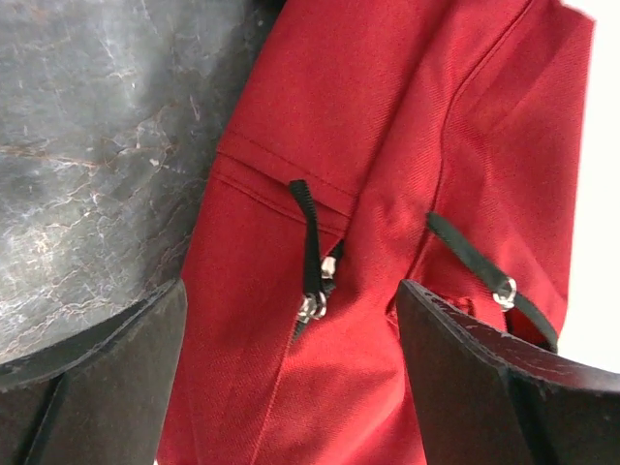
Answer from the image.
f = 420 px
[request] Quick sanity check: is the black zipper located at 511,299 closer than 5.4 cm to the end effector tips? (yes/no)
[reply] No.
